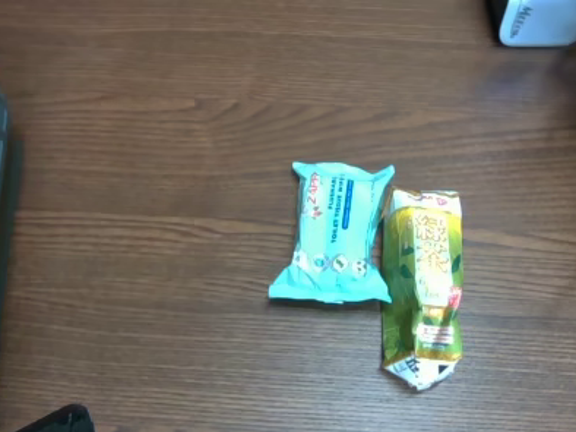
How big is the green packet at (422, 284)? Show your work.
True size ~ 14.0 cm
Opposite edges: (422, 192), (422, 388)
Size in the image = 388 - 192 = 196 px
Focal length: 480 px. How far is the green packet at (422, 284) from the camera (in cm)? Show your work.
Distance = focal length * true size / size in the image = 480 * 14.0 / 196 = 34.3 cm
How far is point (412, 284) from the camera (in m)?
0.323
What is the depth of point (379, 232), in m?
0.384
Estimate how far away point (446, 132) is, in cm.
43.0
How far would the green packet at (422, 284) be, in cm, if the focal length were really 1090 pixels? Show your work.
Distance = focal length * true size / size in the image = 1090 * 14.0 / 196 = 77.9 cm
